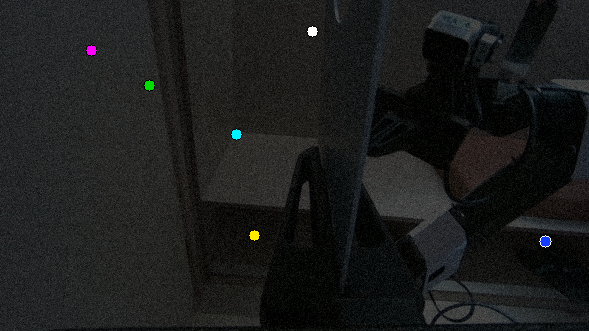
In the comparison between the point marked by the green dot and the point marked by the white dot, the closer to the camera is the point marked by the green dot.
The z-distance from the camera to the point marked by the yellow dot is 1316 mm.
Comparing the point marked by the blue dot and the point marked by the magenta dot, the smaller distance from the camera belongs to the point marked by the magenta dot.
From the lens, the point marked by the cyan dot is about 1298 mm away.
